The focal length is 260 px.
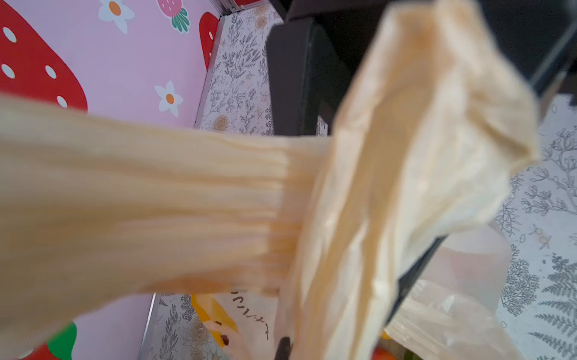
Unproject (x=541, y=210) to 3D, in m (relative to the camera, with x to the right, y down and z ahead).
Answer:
(0.284, 0.032, 0.279)

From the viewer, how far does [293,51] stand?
0.084 metres

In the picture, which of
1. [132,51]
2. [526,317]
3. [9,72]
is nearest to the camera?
[526,317]

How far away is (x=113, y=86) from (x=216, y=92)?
0.186 metres

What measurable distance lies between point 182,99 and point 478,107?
0.606 m

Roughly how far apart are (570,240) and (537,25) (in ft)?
1.136

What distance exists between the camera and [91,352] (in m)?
0.412

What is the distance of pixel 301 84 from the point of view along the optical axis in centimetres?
8.2

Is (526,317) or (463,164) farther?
(526,317)

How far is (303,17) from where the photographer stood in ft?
0.279

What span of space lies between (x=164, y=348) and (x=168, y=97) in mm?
447

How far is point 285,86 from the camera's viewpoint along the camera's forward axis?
86mm

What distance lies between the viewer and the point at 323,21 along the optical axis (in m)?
0.082

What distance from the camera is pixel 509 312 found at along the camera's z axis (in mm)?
264

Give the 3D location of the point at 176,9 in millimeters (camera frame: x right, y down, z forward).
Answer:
(-228, -323, 561)

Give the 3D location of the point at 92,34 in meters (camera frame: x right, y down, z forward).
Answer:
(-0.305, -0.211, 0.429)

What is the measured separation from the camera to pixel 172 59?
0.554 metres

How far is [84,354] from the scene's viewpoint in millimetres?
403

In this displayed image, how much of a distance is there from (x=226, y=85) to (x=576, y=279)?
60.1 cm

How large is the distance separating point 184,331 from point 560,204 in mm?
551

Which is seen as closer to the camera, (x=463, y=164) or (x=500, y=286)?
(x=463, y=164)

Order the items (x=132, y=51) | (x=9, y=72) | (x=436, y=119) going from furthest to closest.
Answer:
(x=132, y=51) > (x=9, y=72) > (x=436, y=119)

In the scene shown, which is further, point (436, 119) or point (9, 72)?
point (9, 72)
